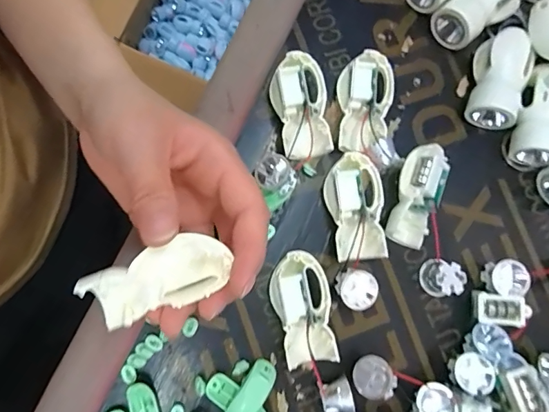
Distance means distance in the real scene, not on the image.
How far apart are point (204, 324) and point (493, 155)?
22.8 cm

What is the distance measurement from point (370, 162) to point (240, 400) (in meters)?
0.16

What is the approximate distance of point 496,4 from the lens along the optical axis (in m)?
0.30

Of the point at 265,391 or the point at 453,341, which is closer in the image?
the point at 265,391

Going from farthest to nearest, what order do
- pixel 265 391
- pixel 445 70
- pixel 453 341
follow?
pixel 445 70 → pixel 453 341 → pixel 265 391

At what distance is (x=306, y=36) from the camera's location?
0.30 metres

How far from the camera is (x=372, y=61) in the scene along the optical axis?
11.21 inches

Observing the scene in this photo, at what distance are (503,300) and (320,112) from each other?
0.16 m

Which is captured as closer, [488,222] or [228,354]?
[228,354]

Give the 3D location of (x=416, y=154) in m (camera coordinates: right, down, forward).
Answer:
(0.090, -0.033, 0.284)

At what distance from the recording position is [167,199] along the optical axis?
0.19 m

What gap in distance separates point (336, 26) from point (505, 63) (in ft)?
0.37

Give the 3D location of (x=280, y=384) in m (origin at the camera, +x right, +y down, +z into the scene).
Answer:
(0.003, 0.109, 0.266)

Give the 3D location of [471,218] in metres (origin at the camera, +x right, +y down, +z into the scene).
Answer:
(0.131, 0.008, 0.302)

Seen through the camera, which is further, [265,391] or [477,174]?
[477,174]

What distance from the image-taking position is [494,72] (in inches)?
11.78

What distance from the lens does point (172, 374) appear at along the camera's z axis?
0.841 ft

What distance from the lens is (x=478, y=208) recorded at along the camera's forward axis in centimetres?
30.5

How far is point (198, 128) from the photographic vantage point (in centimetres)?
21.1

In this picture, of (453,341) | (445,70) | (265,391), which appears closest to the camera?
(265,391)

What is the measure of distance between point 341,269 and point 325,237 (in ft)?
0.08

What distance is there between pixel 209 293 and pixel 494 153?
23.0 cm

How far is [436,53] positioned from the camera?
0.32 meters
